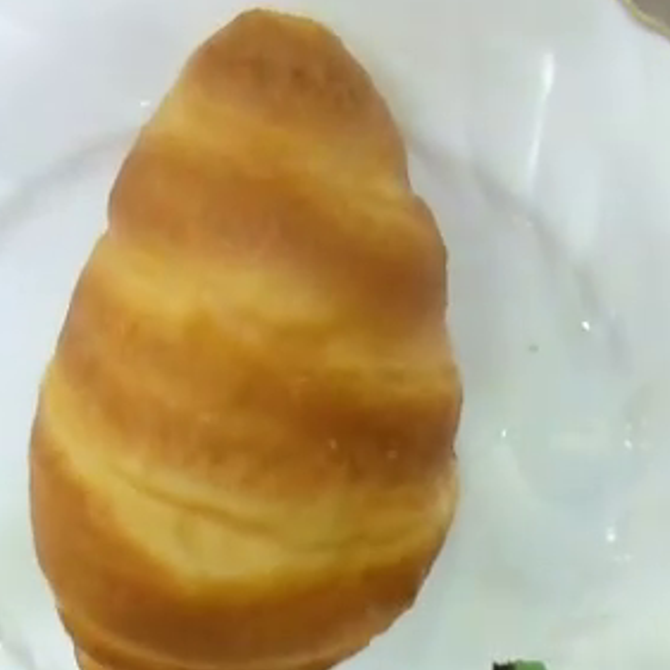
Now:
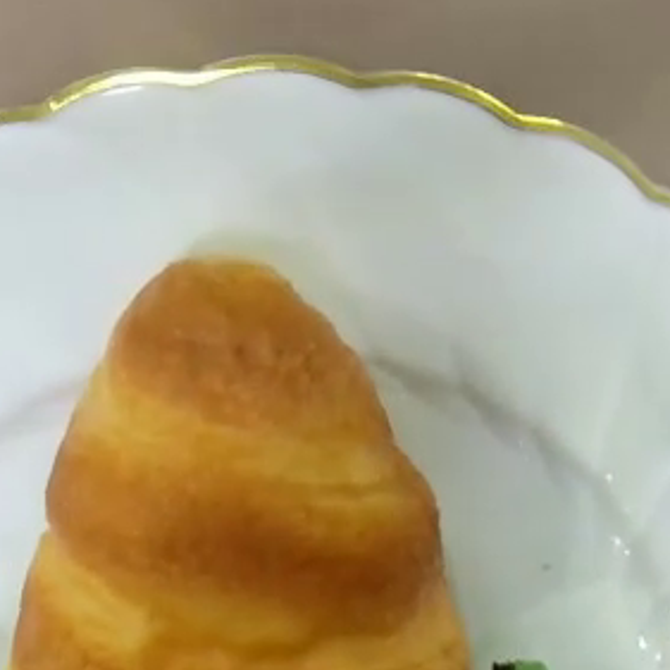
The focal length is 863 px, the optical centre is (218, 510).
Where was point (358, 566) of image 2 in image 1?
[380, 266]
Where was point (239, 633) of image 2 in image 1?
[274, 308]
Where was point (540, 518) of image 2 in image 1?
[531, 291]
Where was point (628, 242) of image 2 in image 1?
[619, 57]
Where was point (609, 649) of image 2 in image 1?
[586, 432]
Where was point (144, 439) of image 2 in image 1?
[210, 139]
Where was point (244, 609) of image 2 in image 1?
[281, 286]
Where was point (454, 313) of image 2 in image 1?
[471, 96]
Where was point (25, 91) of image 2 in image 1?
out of view
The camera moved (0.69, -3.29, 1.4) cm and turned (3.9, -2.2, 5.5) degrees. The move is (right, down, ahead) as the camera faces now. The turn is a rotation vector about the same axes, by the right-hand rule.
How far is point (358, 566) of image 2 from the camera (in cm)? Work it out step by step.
Same point in image 1: (380, 266)
Lens distortion: too large to triangulate
Depth by eye ≈ 9.6 cm
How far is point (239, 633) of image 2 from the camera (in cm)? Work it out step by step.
Same point in image 1: (274, 308)
Lens distortion: small
Without the rotation = (274, 308) rotated by (-3.9, 2.2, -5.5) degrees = (290, 363)
Parallax in y = 363 − 633 = -270 px
Pixels from centre = 363 − 510 = -147 px
Depth = (focal length × move down − pixels from centre × move ahead) ÷ parallax = (863 × (-3.29) − (-147) × 1.4) ÷ (-270) = (-2839.27 − (-205.8)) ÷ (-270) = -2633.47 ÷ (-270) = 9.8 cm
